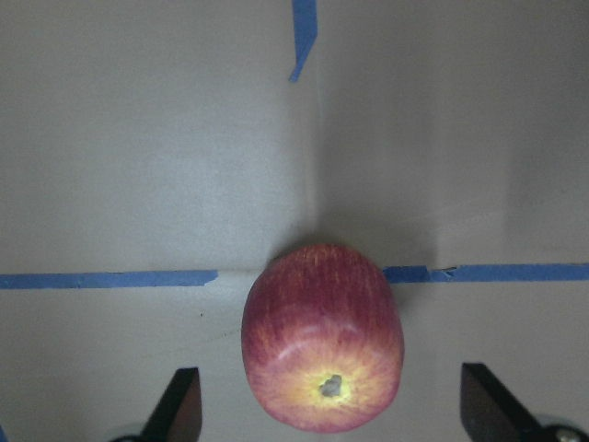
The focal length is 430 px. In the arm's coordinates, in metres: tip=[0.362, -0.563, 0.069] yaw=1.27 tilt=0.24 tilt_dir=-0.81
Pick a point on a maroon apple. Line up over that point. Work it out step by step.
Maroon apple: at (322, 333)
Where the gripper would land: (329, 359)
Error right in the image ≈ -0.003 m
Error up in the image ≈ 0.009 m
Image right, in the arm's axes = (cos(yaw), sin(yaw)) = (cos(1.27), sin(1.27)) = (0.296, 0.955)
Image up, in the arm's axes = (-sin(yaw), cos(yaw)) = (-0.955, 0.296)
Move = error right · image right + error up · image up = -0.003 · (0.296, 0.955) + 0.009 · (-0.955, 0.296) = (-0.009, 0.000) m
Goal = tip + move = (0.362, -0.563) + (-0.009, 0.000) = (0.353, -0.563) m
Distance to move = √((-0.009)² + 0.000²) = 0.009 m
Lined up before moving (within 0.02 m)? 0.009 < 0.02, so yes
